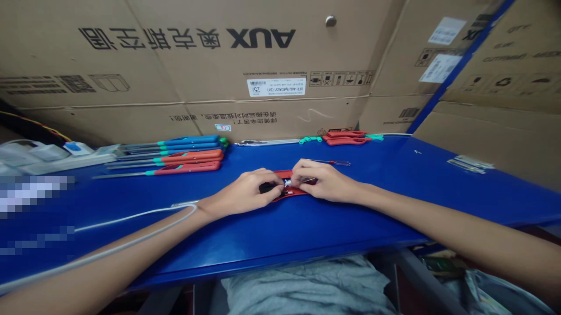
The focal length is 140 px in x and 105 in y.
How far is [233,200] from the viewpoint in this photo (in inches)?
7.93

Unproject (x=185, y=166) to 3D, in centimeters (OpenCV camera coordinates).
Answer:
(-24.0, 2.9, 33.9)

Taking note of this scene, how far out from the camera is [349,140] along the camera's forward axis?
0.453 m

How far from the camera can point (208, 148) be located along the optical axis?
383mm

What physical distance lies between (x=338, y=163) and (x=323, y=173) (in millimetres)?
163

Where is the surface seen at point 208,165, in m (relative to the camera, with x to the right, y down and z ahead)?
(-0.184, 0.026, 0.335)

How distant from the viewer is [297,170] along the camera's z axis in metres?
0.227

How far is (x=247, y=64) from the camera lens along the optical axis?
0.306 meters

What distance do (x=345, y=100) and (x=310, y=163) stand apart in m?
0.307

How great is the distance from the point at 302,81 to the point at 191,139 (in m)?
0.345

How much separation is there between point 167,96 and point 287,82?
29.2 cm

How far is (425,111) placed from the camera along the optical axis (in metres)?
0.471

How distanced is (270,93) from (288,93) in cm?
4.8

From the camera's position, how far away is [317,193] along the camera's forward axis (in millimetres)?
225

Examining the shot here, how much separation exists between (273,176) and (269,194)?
3.9cm

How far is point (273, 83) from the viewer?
342 millimetres

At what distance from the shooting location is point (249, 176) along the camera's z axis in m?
0.221

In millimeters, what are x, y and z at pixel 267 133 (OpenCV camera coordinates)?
(-59, -105, 464)
